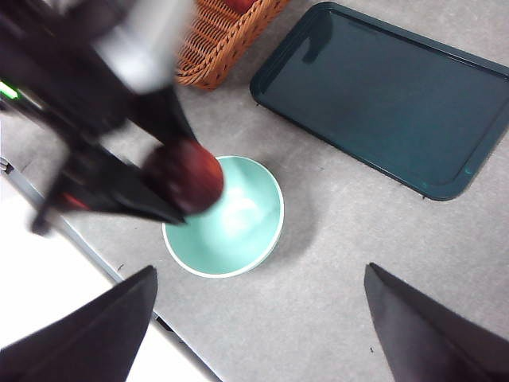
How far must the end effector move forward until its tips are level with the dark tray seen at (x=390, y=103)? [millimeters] ~295 mm
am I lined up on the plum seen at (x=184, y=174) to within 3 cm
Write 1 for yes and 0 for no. 0
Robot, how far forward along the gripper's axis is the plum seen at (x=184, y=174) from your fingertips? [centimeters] ~11 cm
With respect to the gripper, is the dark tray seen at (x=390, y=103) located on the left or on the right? right
